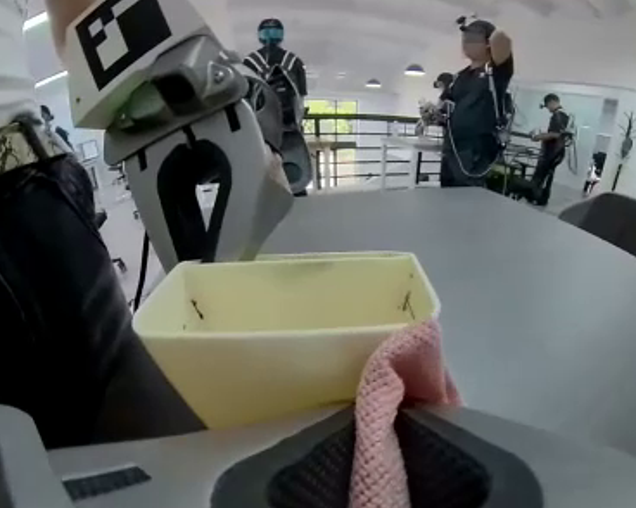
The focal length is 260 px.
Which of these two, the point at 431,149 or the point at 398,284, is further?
the point at 431,149

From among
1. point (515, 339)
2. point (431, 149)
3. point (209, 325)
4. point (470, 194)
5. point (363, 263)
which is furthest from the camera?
point (431, 149)

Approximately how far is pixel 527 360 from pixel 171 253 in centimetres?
28.4

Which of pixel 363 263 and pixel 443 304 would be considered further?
pixel 443 304

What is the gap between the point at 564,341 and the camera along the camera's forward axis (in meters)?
0.172

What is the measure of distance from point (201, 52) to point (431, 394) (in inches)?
7.77

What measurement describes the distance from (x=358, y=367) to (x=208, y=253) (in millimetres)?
106

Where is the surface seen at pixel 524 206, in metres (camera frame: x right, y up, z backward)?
(0.554, 0.141, -0.560)

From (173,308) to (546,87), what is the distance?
19.688 feet

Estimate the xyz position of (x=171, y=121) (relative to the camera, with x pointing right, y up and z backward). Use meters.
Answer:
(-0.091, 0.079, -0.147)

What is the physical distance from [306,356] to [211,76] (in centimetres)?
14.9

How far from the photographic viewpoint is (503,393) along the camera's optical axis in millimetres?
148

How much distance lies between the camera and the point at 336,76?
5.111 metres

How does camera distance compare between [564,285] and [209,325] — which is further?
[564,285]

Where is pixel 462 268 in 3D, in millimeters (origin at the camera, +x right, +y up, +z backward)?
(194, -19, -314)

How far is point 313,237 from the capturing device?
43.8cm

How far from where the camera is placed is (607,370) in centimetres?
12.8

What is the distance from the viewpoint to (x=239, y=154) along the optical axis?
0.148m

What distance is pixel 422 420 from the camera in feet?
0.245

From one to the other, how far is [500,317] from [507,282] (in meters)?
0.081

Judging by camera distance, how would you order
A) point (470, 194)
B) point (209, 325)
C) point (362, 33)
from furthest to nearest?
point (362, 33) → point (470, 194) → point (209, 325)

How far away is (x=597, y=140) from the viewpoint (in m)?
2.567

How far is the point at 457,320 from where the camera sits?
0.228m
